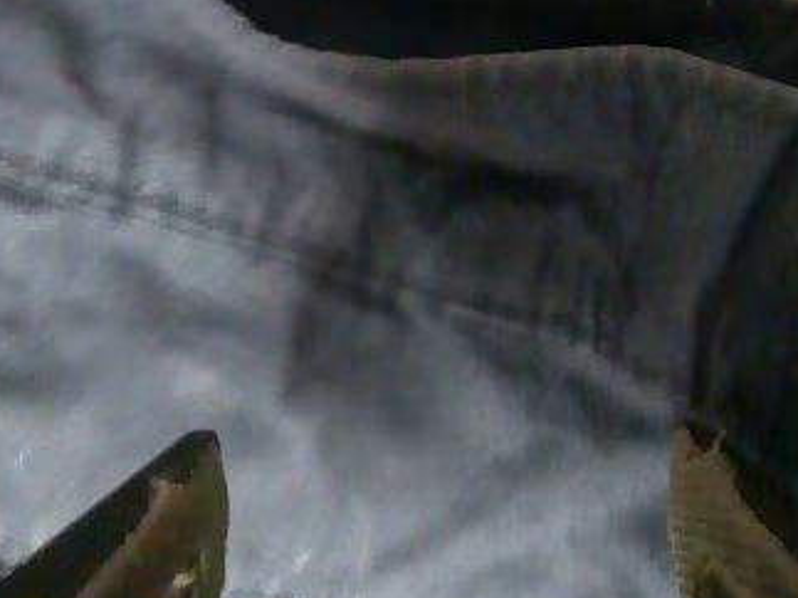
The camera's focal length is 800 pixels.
1. I need the approach-axis distance from the fingertips to the stitched navy cloth at 154,203. Reply in plain English.
About 30 mm.
2. Which way is the stitched navy cloth at 154,203 from the gripper, left or right? Reply in plain English.
left
3. How far above or below the gripper's pointing line is the stitched navy cloth at 154,203 in the wrist camera image? Reply in plain English.
Jog 24 mm up.
